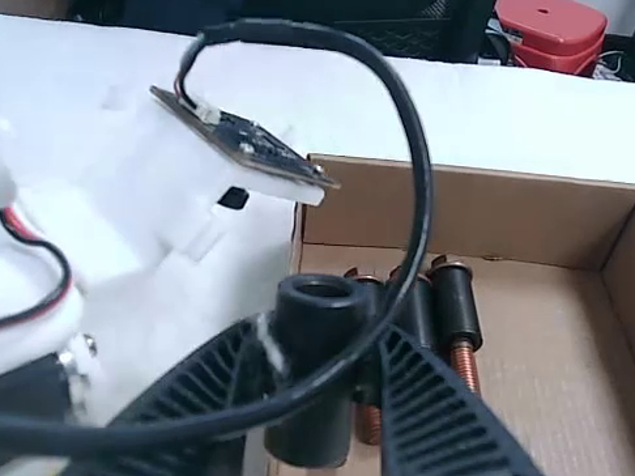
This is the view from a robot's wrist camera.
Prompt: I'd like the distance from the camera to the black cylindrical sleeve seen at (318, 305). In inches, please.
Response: 4.7 inches.

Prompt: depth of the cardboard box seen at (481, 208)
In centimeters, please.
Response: 25.9 centimeters.

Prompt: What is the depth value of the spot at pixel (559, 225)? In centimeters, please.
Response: 26.2 centimeters.

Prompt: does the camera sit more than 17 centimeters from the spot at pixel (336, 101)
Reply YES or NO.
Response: YES.

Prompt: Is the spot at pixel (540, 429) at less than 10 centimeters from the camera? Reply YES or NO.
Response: NO.

